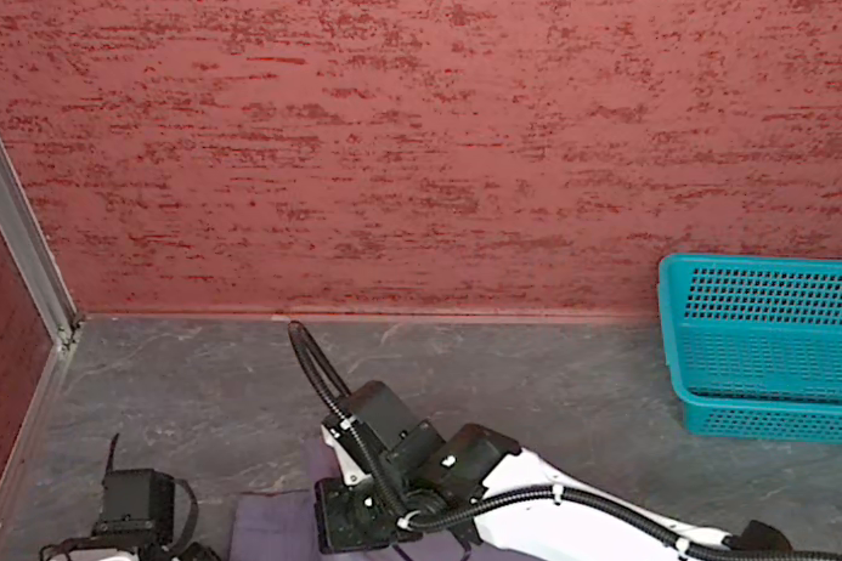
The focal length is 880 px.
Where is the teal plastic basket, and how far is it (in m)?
(757, 347), 1.209 m
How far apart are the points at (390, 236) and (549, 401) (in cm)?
30.2
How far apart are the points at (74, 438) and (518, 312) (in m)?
0.622
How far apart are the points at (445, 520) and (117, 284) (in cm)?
79.5
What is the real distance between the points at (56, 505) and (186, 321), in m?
0.331
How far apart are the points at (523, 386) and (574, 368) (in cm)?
7.8
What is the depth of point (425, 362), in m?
1.196
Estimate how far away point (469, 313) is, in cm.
127.5
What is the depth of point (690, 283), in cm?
119.2
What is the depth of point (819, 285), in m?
1.187
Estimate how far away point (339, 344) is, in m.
1.213
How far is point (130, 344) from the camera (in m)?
1.211
